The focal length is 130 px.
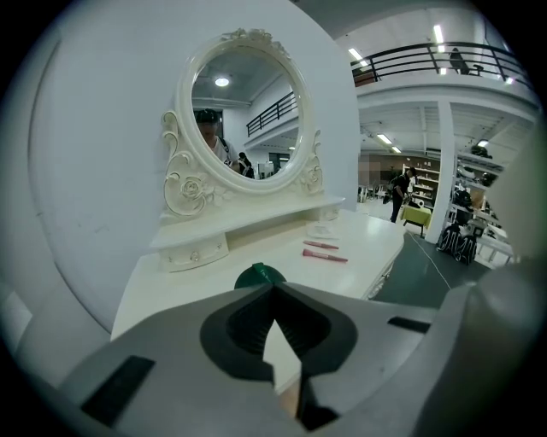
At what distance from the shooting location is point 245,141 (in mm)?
5042

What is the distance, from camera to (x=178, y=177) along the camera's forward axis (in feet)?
1.04

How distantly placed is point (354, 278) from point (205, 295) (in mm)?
315

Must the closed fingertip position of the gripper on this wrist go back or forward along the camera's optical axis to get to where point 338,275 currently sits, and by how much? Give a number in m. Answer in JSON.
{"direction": "forward", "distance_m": 0.148}

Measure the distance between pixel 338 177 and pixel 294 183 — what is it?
1.284 feet

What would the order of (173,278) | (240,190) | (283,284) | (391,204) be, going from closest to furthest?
1. (283,284)
2. (173,278)
3. (240,190)
4. (391,204)

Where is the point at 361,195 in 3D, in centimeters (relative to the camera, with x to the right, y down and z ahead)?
(372.3, -102.4, 468.0)

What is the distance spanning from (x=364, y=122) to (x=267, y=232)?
4.52 meters

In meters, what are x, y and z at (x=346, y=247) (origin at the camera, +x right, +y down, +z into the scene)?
(0.227, 0.083, 0.353)

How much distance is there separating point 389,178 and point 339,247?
6040 millimetres

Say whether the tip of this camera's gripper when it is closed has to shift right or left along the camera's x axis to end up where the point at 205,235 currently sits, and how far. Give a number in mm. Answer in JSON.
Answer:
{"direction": "left", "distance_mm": 161}

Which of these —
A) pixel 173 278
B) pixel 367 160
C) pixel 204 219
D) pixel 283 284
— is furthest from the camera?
pixel 367 160

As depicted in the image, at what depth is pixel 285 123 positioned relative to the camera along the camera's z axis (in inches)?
135.75

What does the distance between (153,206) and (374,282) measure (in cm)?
64.1

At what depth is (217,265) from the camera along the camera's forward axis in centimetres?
31.2

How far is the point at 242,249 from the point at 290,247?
145mm

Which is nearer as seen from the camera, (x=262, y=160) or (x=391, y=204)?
(x=391, y=204)

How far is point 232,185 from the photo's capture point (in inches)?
15.93

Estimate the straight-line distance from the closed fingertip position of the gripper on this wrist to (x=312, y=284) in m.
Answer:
0.17

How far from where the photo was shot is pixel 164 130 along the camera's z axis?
0.833 ft

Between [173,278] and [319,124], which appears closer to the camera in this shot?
[173,278]

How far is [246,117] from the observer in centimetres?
469.5

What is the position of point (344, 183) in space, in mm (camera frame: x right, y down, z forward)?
(504, -251, 798)

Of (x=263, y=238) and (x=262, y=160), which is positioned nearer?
(x=263, y=238)

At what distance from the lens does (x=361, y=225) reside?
0.48m

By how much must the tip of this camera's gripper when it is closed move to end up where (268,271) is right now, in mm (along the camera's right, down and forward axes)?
(-10, 0, 16)

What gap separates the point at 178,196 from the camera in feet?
1.07
